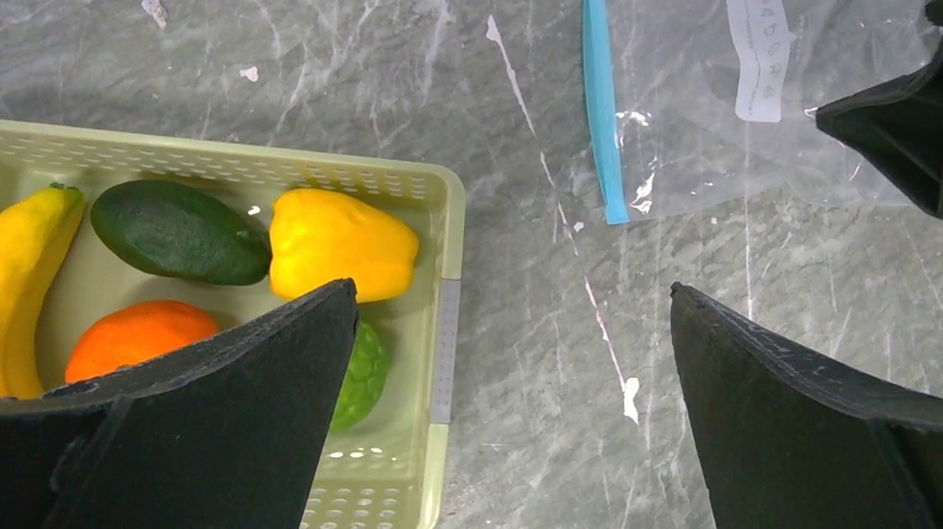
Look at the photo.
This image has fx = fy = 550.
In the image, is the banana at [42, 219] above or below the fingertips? above
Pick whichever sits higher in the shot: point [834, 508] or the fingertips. the fingertips
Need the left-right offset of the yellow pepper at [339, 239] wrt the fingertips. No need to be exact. left by 0.11 m
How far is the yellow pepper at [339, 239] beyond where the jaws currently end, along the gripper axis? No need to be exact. 0.11 m
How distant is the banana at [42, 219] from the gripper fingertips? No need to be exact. 0.31 m
